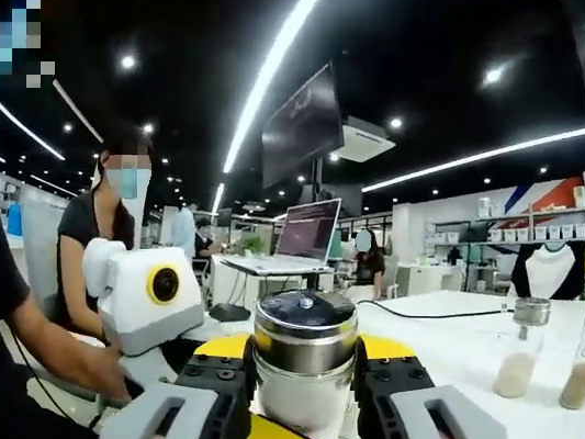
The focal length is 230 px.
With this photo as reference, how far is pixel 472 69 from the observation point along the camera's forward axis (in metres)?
1.59

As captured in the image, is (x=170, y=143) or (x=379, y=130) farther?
(x=170, y=143)

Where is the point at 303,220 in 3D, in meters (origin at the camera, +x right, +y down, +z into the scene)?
(0.044, 0.002, 0.927)

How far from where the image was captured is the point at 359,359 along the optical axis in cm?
8.5

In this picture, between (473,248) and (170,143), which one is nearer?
(473,248)

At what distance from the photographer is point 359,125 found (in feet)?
9.39

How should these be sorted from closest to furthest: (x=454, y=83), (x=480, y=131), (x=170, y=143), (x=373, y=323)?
(x=373, y=323) → (x=454, y=83) → (x=480, y=131) → (x=170, y=143)

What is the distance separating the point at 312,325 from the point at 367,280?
7.671 feet

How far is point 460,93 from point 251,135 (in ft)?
11.14

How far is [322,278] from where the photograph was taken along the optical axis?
2178mm

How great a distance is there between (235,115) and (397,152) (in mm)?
2930

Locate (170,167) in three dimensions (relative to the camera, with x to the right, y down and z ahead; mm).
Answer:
(-3134, -1368, 5289)

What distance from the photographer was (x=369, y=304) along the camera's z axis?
2.346 feet

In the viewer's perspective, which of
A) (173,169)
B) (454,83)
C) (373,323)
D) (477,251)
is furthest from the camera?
(173,169)

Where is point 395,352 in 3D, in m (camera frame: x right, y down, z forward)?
(0.041, 0.053, 0.075)

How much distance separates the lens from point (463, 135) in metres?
2.86

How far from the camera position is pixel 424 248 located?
5.05 m

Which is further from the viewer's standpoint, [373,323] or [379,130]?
[379,130]

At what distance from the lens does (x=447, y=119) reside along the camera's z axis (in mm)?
2628

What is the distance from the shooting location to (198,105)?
3.02m

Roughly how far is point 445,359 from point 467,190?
5842 mm

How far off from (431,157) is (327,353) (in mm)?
4752

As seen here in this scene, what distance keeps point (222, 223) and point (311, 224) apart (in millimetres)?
3816
